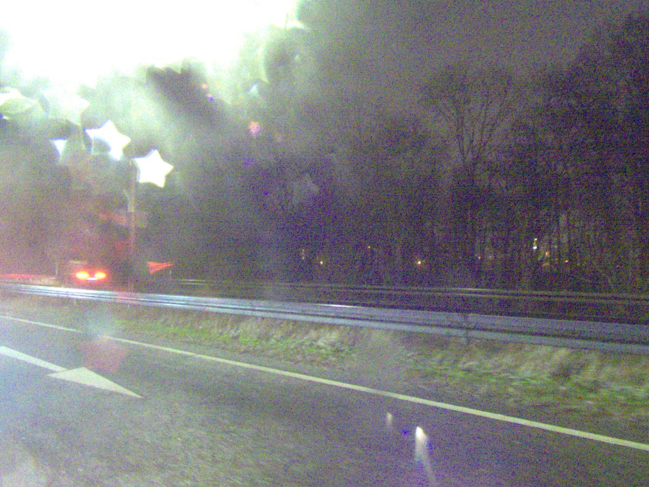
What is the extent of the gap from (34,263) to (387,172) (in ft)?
150

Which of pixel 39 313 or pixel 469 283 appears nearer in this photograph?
pixel 39 313

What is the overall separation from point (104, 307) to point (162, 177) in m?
51.5

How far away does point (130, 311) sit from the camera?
11298 mm

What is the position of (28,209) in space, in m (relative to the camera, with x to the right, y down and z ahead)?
(-38.95, -4.39, 59.69)

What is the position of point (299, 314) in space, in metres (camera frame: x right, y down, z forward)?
(-0.41, 1.15, 7.77)

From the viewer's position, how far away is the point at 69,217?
4215cm

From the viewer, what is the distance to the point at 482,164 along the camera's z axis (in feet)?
137

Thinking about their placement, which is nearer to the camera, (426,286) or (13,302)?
(13,302)

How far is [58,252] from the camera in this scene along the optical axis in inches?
1696

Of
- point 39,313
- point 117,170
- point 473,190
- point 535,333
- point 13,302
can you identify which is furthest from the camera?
point 117,170

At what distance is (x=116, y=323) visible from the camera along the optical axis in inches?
417

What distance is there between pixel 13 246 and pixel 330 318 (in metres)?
68.7

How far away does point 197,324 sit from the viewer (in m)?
9.31

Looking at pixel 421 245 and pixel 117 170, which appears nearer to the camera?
pixel 421 245

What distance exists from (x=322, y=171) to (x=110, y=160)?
21626mm

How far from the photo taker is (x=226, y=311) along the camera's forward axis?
8.96m

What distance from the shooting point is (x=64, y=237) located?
142 feet

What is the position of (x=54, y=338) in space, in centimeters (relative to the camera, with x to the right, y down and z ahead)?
(-527, 180, 883)

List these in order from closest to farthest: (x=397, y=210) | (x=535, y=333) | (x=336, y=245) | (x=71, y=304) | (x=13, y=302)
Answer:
(x=535, y=333)
(x=71, y=304)
(x=13, y=302)
(x=397, y=210)
(x=336, y=245)

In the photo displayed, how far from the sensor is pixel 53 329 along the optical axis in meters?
9.83

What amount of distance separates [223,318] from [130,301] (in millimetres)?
3005

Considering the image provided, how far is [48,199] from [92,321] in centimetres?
4607
